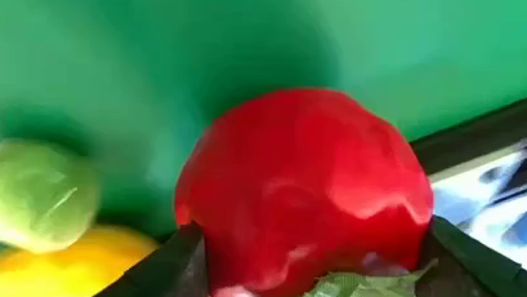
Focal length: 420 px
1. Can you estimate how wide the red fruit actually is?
6.3 centimeters
